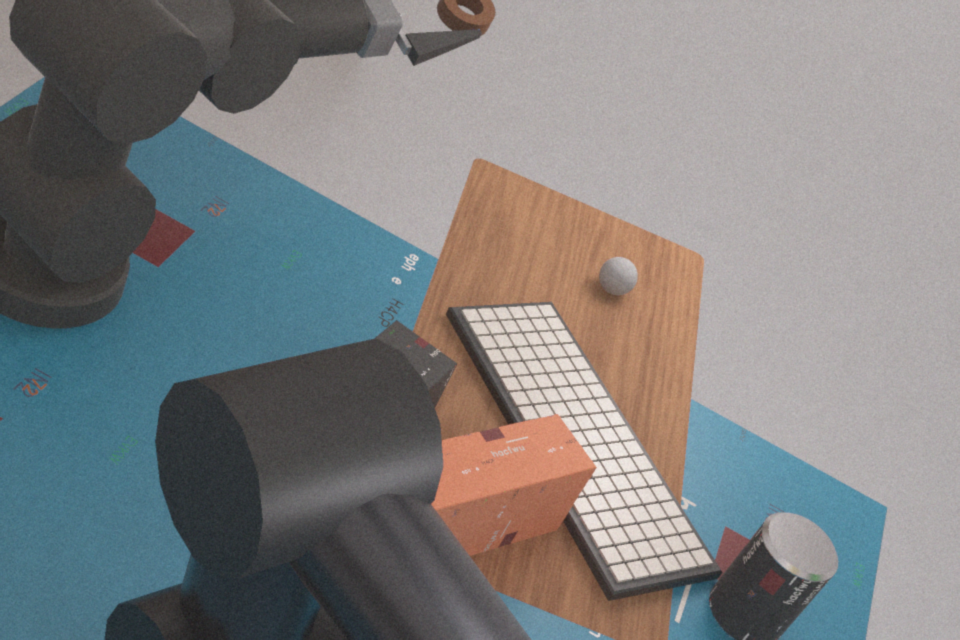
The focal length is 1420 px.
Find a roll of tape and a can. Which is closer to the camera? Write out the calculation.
Roll of tape: at (463, 19), depth ≈ 149.2 cm
Can: at (773, 578), depth ≈ 122.6 cm
Compare the depths: 122.6 < 149.2
Closer to the camera: can
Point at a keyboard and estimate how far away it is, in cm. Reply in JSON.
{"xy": [626, 483], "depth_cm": 135.4}
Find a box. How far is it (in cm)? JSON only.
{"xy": [510, 482], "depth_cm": 118.9}
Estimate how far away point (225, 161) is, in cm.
151.3
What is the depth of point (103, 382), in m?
1.227
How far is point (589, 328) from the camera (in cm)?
153.6
